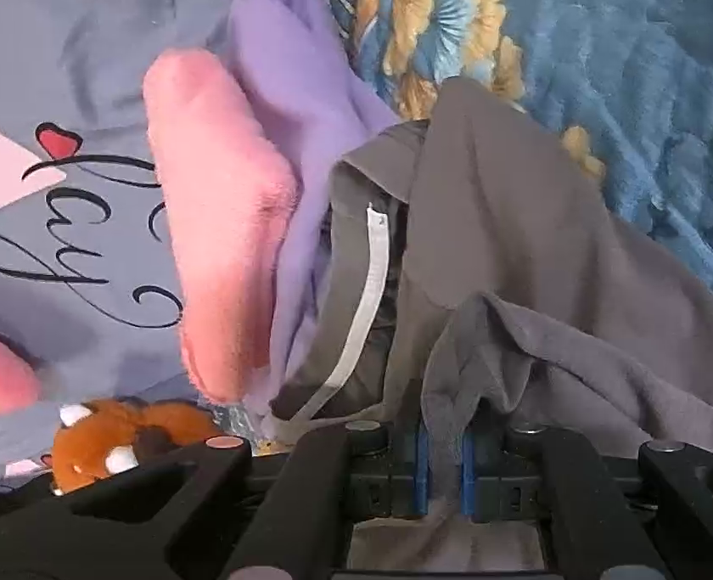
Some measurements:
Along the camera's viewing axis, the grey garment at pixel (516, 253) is 16.1 centimetres out.
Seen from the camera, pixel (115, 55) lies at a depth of 48.3 centimetres.
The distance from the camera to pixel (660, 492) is 7.5 centimetres.
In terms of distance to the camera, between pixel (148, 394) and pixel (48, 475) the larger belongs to pixel (48, 475).
